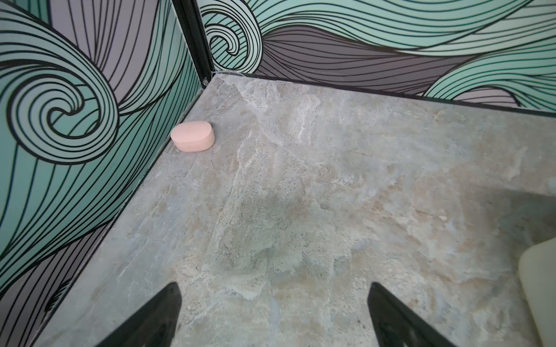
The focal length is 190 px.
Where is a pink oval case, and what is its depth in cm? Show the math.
Pixel: (193, 136)
Edges: (171, 138), (214, 135)
Size in the image = sqrt((214 - 171)^2 + (138 - 135)^2) = 43 px
True size ≈ 5.9 cm
Depth = focal length * true size / size in the image = 190 * 5.9 / 43 = 26.1 cm
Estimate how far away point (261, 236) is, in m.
0.229
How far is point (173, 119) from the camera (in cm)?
38.6
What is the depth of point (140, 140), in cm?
32.2
